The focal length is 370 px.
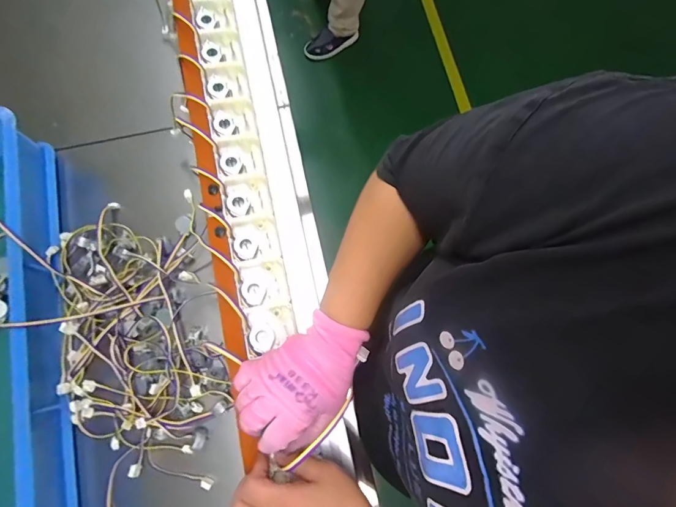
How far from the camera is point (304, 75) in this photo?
1563 mm

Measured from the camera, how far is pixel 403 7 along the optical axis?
4.924ft

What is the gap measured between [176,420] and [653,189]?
516 millimetres

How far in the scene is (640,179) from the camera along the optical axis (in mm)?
154

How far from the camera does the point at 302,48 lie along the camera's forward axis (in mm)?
1560

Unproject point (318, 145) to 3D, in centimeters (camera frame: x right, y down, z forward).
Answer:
(-8.6, -48.1, 166.3)

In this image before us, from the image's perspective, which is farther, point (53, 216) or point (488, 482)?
point (53, 216)

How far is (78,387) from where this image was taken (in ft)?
1.607

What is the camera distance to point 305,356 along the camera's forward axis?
33.4 cm

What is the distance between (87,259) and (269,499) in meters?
0.410

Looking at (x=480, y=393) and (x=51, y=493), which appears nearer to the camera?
(x=480, y=393)

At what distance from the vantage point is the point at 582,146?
17.1 centimetres

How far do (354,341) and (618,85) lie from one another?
26.4 cm

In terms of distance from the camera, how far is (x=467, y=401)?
232 millimetres

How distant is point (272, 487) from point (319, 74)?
5.193 ft

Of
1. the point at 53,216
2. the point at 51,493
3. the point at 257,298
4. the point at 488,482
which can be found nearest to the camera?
the point at 488,482

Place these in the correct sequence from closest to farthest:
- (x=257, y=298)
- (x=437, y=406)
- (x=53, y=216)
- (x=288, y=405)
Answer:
(x=437, y=406)
(x=288, y=405)
(x=257, y=298)
(x=53, y=216)

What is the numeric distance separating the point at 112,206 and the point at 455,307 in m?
0.519

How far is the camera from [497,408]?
0.217 m

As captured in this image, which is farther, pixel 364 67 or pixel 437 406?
pixel 364 67

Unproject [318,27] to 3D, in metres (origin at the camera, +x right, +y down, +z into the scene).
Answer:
(-0.084, -0.951, 1.569)

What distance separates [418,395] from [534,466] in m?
0.080

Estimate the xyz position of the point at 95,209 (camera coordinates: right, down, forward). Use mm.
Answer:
(-408, -75, 629)
